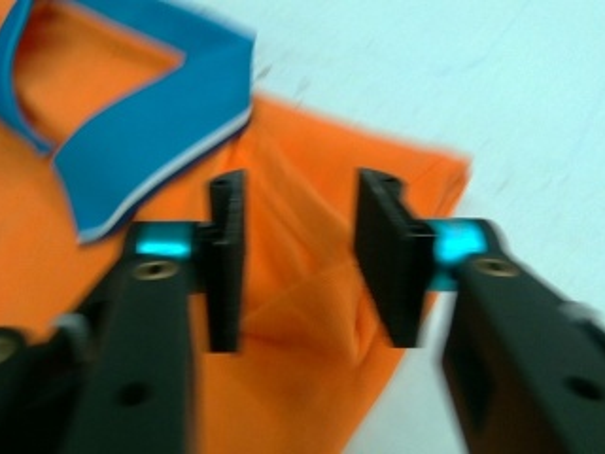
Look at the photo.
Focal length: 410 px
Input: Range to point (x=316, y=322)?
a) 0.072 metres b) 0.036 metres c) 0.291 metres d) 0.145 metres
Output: d
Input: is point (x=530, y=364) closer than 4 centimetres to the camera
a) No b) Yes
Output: a
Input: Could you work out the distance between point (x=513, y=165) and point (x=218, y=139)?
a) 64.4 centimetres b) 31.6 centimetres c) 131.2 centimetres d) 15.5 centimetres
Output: d
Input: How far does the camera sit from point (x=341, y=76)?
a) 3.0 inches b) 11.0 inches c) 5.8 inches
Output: b
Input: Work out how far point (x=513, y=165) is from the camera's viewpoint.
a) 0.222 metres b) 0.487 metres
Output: a
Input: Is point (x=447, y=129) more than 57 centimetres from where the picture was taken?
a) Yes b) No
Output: b
